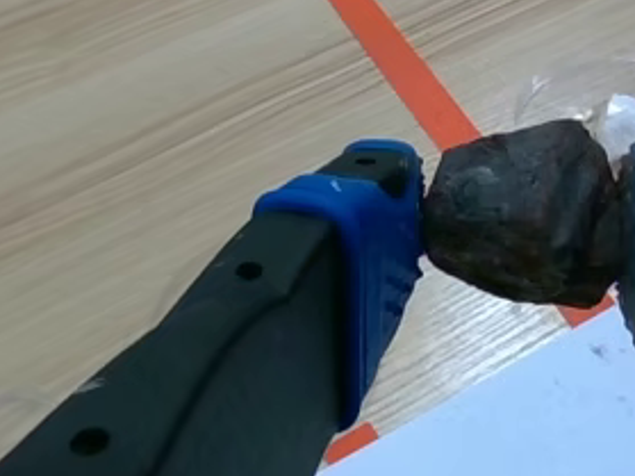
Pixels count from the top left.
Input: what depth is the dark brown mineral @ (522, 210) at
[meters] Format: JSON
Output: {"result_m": 0.119}
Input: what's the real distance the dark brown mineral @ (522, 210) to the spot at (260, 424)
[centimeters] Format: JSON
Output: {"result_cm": 4.7}
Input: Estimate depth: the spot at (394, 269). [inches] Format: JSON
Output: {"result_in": 5.0}
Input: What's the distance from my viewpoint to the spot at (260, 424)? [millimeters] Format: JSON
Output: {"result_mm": 94}
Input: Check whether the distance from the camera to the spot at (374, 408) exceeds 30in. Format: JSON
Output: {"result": false}
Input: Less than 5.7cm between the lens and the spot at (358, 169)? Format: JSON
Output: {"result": false}
